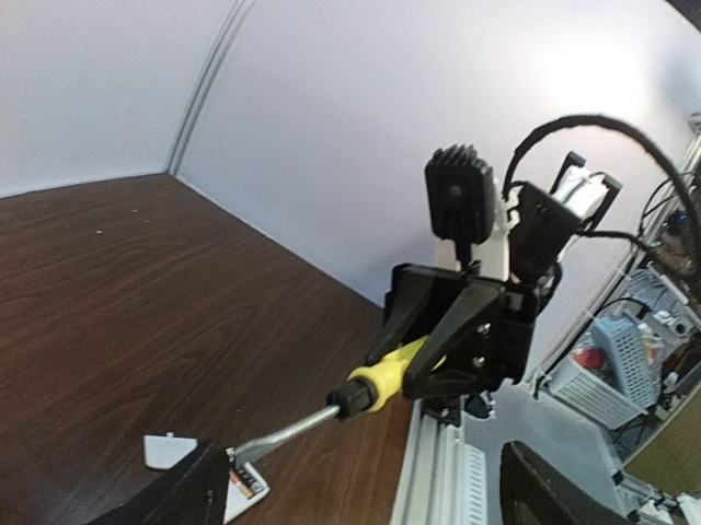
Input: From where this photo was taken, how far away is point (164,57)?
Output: 0.597 m
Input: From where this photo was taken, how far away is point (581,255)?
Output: 0.677 m
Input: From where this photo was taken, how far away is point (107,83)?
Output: 0.507 m
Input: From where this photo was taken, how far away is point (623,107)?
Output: 0.558 m
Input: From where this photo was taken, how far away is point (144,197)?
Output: 0.625 m
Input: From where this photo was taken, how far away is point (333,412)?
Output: 0.129 m
